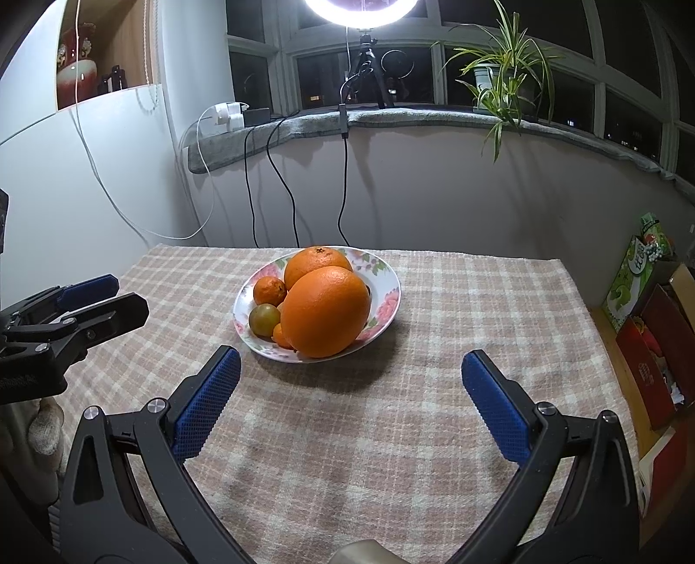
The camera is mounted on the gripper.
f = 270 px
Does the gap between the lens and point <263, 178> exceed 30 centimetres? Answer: yes
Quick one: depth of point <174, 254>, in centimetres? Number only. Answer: 46.6
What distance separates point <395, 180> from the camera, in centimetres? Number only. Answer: 50.5
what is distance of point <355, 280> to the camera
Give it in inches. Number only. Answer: 8.2
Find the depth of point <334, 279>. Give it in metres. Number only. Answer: 0.202
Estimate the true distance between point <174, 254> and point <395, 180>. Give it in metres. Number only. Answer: 0.476
